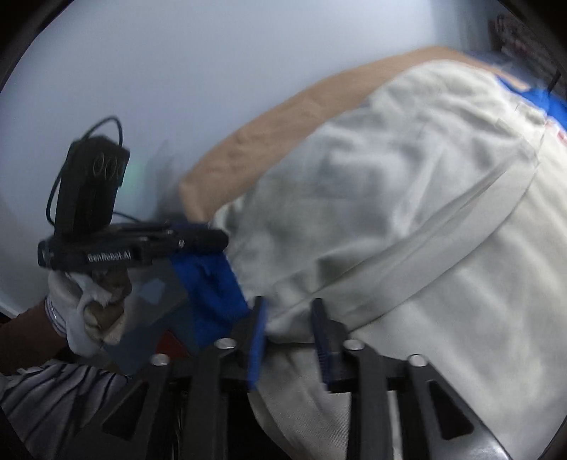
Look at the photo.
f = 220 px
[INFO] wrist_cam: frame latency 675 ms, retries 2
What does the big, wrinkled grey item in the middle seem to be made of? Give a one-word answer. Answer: Fabric
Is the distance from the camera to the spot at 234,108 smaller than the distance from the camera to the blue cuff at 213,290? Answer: no
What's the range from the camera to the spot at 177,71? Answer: roughly 207 mm
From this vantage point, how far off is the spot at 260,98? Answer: roughly 307 mm
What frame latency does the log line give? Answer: The log line gives a frame latency of 675 ms.
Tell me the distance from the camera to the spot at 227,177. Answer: roughly 256 mm
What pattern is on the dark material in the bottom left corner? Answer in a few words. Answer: Thin light stripes
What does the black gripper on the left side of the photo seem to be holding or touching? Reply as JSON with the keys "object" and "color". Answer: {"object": "cloth", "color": "blue"}
